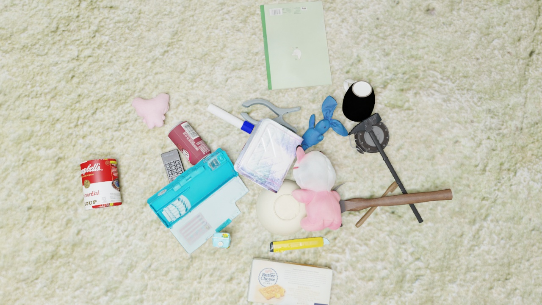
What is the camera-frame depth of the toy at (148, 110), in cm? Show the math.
Edge pixels: (131, 105), (169, 105)
Actual span across the line of sight ≈ 9.9 cm
Span in the image = 169 - 131 = 38 px
Focal length ≈ 390 px
Depth = focal length × actual span / span in the image = 390 × 9.9 / 38 = 101.6 cm
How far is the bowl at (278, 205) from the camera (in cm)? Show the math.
Edge pixels: (285, 179), (285, 236)
Actual span across the line of sight ≈ 14.7 cm
Span in the image = 236 - 179 = 57 px
Depth = focal length × actual span / span in the image = 390 × 14.7 / 57 = 100.6 cm
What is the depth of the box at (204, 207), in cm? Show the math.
Edge pixels: (166, 227), (238, 174)
Actual span across the line of sight ≈ 23.0 cm
Span in the image = √((238 - 166)² + (227 - 174)²) = 89 px
Depth = focal length × actual span / span in the image = 390 × 23.0 / 89 = 100.8 cm
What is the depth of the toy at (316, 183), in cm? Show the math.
Edge pixels: (313, 150), (319, 230)
Actual span across the line of sight ≈ 20.1 cm
Span in the image = √((319 - 313)² + (230 - 150)²) = 80 px
Depth = focal length × actual span / span in the image = 390 × 20.1 / 80 = 98.0 cm
